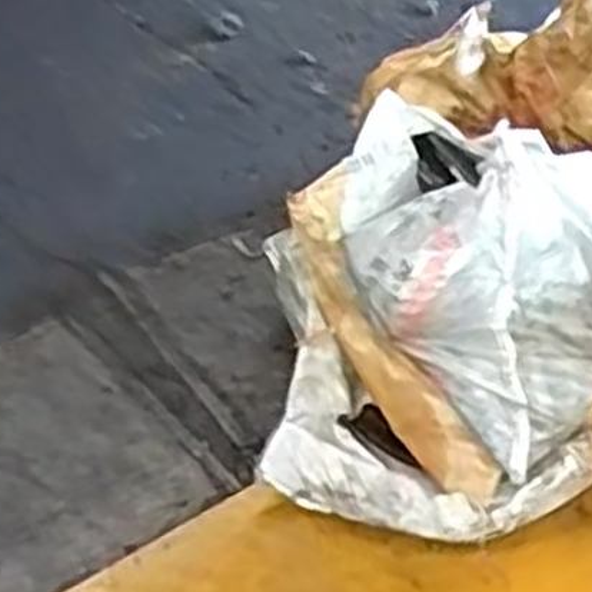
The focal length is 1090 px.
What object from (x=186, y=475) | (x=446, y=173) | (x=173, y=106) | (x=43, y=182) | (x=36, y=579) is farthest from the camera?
(x=173, y=106)

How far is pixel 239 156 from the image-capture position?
1696 millimetres

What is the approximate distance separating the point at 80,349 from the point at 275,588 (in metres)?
0.398

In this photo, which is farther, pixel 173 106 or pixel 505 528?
pixel 173 106

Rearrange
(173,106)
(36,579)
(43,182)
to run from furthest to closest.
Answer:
(173,106), (43,182), (36,579)

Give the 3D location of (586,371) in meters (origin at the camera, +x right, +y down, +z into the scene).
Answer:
(0.338, 0.087, 1.270)

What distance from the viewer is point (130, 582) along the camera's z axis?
1144 mm

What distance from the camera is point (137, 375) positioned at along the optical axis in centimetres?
135.6

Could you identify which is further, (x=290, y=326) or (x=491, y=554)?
(x=290, y=326)

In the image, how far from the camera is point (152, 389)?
134.6 cm

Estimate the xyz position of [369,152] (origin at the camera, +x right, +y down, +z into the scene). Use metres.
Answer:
(0.087, -0.170, 1.277)

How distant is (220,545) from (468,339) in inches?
13.77

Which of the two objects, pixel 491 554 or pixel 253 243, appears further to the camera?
pixel 253 243

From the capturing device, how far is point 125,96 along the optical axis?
1789 millimetres

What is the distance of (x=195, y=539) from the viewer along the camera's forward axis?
1.186m

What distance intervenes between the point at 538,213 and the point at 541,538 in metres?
0.359

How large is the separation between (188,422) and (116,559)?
204mm

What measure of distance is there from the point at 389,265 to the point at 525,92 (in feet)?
1.028

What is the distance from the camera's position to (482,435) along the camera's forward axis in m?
1.236

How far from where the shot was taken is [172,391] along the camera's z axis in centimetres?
134.7

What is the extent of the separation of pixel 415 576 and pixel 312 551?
4.35 inches

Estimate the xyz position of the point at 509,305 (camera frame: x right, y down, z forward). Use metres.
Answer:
(0.244, 0.010, 1.244)

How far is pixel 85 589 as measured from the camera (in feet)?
3.704
